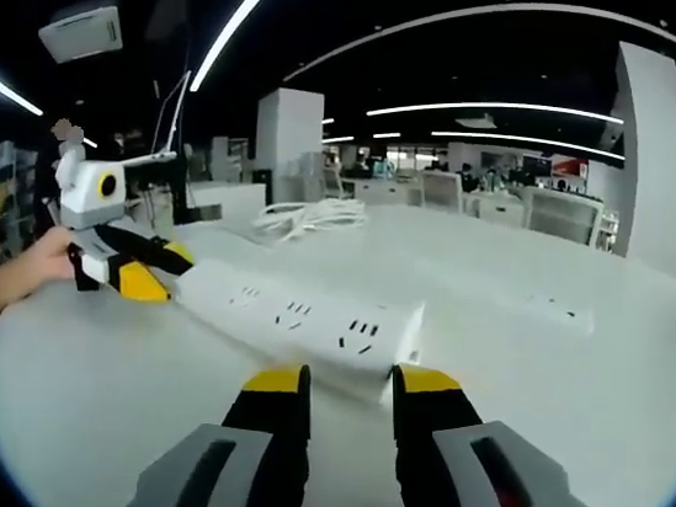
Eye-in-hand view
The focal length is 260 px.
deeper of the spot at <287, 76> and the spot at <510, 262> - the spot at <287, 76>
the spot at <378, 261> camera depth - 13.5 in
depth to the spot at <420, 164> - 195.9 in
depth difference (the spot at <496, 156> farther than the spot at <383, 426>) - 159.8 in
